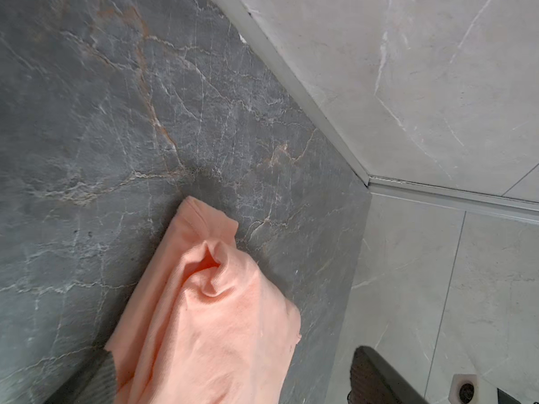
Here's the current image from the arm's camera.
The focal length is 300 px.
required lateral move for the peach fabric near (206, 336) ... Left.
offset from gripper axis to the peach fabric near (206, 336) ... 0.015 m to the left / 0.058 m down.
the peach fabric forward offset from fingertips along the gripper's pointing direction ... 0.063 m.
